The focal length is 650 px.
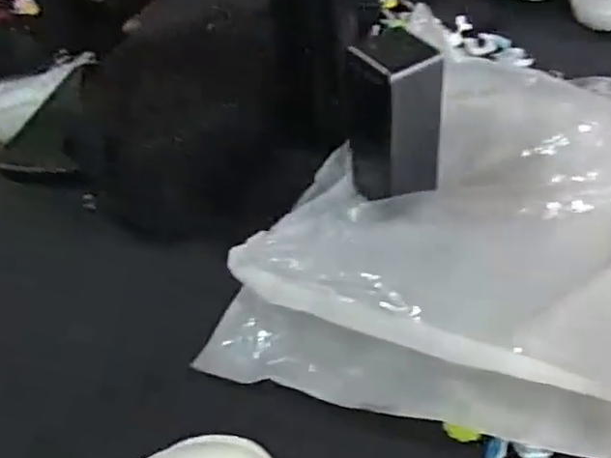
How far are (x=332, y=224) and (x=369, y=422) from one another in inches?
6.09

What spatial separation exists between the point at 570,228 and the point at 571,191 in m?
0.039

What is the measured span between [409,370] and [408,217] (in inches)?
4.68

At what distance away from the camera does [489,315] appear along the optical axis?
0.370m

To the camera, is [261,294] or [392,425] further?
[261,294]

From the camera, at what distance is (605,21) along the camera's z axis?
634 mm

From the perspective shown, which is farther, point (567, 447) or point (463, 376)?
point (463, 376)

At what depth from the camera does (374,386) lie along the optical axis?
14.97 inches

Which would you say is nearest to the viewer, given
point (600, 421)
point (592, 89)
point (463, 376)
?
point (600, 421)

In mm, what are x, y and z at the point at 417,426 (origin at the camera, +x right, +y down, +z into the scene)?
(65, 115, 368)

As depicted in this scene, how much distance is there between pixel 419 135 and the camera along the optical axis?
445 mm

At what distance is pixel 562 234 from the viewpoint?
398 millimetres

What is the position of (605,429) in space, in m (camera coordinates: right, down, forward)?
(0.165, 0.111, 0.335)

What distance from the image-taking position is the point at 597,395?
0.338m

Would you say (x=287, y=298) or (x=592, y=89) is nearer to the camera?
(x=287, y=298)

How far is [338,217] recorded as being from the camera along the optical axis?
18.78 inches

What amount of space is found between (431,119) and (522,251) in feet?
0.378

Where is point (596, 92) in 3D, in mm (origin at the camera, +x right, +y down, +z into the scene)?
(228, -107, 481)

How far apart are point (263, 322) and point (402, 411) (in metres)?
0.108

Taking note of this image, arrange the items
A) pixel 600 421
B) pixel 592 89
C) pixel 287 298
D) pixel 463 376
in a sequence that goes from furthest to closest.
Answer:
pixel 592 89 → pixel 287 298 → pixel 463 376 → pixel 600 421

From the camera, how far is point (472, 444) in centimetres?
35.8

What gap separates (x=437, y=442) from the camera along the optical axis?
36.1cm

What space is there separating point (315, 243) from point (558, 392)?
0.632 ft
